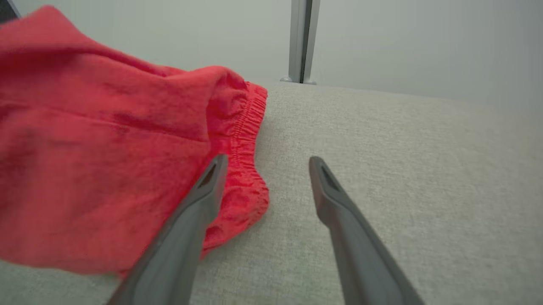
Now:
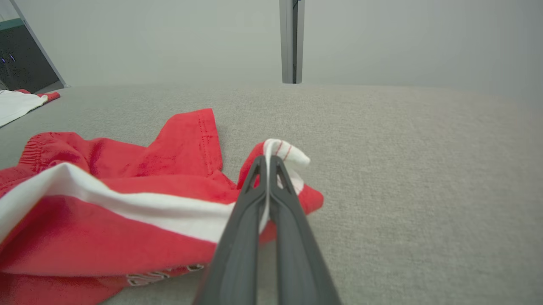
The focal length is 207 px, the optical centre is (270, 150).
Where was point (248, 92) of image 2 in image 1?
hidden
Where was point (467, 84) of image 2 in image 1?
[491, 96]
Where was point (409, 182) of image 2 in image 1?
[466, 257]
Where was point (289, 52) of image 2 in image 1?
[298, 43]
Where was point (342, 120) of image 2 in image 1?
[369, 146]
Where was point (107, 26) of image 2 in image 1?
out of view
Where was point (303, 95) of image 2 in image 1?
[317, 105]
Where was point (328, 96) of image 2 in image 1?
[348, 107]
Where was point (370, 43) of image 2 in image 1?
[391, 40]
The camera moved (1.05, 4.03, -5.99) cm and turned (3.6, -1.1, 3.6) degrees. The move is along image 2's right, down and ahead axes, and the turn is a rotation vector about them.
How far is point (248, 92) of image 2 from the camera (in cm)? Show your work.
Match in image 1: hidden, so can't triangulate
Estimated depth ≈ 35.4 cm
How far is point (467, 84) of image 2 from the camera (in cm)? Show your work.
Match in image 1: (491, 96)
Lens distortion: too large to triangulate
Estimated depth ≈ 55.1 cm
